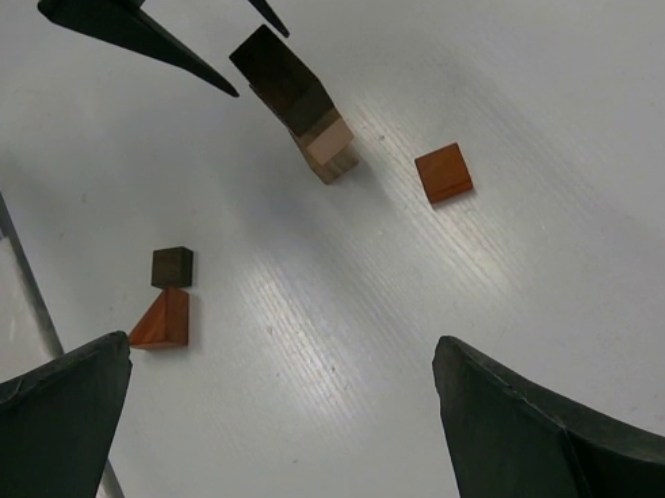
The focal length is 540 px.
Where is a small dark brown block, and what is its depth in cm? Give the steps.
Location: (172, 263)
Endpoints: (152, 267), (192, 267)
Apparent size = 192 - 152 = 40 px
Actual size ≈ 3.3 cm
Depth = focal length * actual size / apparent size = 540 * 3.3 / 40 = 44.5 cm
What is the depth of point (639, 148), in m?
0.317
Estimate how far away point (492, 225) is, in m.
0.342
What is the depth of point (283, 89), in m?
0.301
